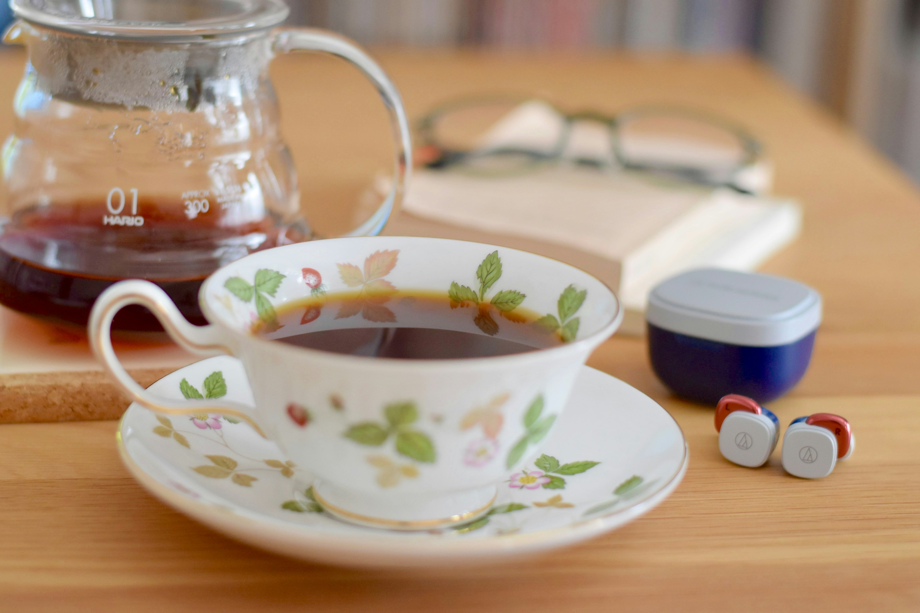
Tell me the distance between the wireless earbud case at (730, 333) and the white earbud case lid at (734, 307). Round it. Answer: 1cm
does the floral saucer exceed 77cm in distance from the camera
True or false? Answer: false
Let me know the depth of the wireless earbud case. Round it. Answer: 42cm
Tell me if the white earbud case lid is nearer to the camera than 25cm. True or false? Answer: false
